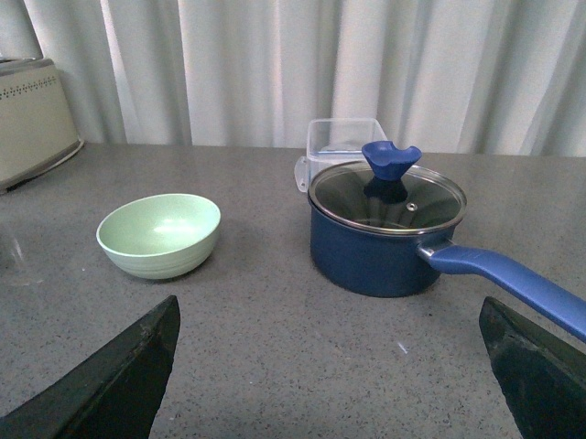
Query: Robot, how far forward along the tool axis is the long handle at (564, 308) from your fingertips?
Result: The approach depth from the fingertips to the long handle at (564, 308) is about 0.099 metres.
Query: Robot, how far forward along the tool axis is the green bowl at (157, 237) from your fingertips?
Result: The approach depth from the fingertips to the green bowl at (157, 237) is about 0.312 metres.
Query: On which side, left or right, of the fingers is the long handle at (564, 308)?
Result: To center on the long handle at (564, 308), the arm must translate right.
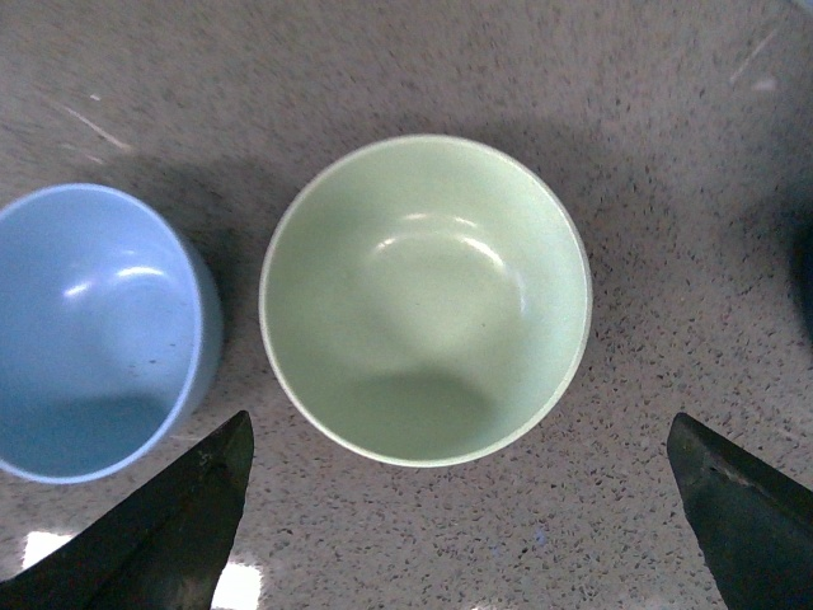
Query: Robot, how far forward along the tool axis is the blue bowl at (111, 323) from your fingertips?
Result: The approach depth from the fingertips to the blue bowl at (111, 323) is about 0.156 metres.
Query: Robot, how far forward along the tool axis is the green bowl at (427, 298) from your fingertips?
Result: The approach depth from the fingertips to the green bowl at (427, 298) is about 0.146 metres.
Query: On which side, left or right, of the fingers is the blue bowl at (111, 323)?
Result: To center on the blue bowl at (111, 323), the arm must translate left.
